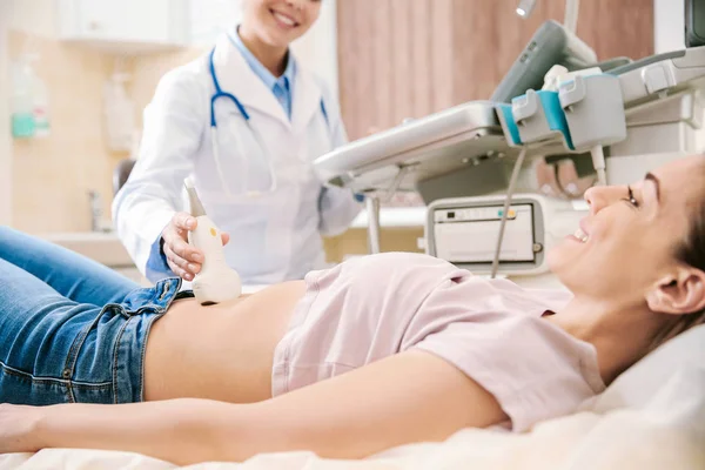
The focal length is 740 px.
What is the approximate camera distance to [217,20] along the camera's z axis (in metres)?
2.95

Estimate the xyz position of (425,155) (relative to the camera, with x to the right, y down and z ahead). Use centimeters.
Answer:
(14, -15, 143)

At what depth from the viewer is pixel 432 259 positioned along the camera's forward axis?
3.34 ft

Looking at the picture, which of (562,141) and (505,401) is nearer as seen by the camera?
(505,401)

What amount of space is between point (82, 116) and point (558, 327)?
249 centimetres

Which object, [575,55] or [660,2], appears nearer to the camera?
[575,55]

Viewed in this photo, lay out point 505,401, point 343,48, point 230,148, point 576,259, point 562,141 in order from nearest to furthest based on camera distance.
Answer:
point 505,401, point 576,259, point 562,141, point 230,148, point 343,48

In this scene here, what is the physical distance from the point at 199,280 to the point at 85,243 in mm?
1637

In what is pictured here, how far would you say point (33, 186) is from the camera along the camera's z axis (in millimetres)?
2699

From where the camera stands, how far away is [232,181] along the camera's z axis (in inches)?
71.3

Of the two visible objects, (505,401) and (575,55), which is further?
(575,55)

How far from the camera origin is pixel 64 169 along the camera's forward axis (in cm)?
283

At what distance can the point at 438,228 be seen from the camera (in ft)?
4.94

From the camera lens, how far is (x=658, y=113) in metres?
1.30

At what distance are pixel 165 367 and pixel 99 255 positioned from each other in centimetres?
173

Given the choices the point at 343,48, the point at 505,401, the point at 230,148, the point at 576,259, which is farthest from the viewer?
the point at 343,48

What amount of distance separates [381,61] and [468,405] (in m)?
2.28

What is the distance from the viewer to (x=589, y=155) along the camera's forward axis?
147 cm

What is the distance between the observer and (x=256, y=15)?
6.00ft

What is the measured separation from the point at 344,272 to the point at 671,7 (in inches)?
60.1

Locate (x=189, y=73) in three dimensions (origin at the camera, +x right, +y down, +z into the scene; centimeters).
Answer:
(-39, -39, 178)

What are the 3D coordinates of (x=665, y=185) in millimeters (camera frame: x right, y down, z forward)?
(366, -58, 860)

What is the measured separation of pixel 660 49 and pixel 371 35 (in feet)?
3.92
